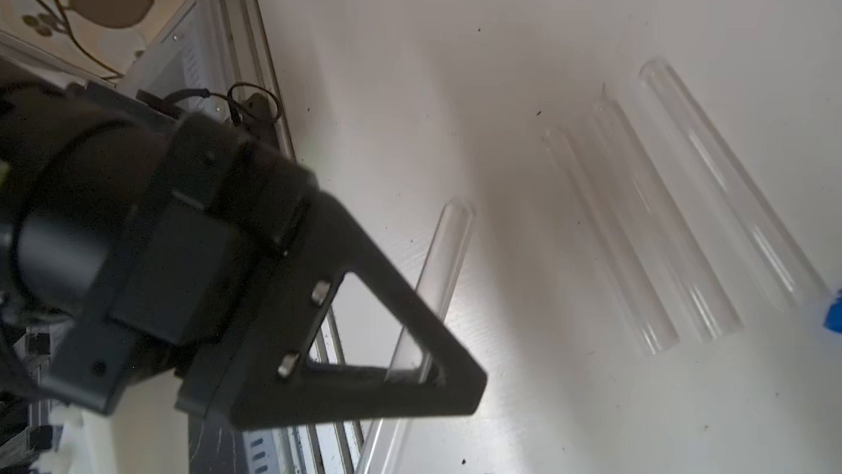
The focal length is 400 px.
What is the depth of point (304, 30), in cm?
39.6
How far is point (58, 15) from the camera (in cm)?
49.2
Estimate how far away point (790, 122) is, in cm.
20.7
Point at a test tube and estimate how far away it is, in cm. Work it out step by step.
Position in the image: (780, 267)
Opposite edges: (641, 69), (804, 302)
Size in pixels = sqrt((804 - 641)^2 + (302 - 69)^2) = 284 px
Physical size: about 14.8 cm
Depth = focal length * physical size / size in pixels = 400 * 14.8 / 284 = 20.8 cm
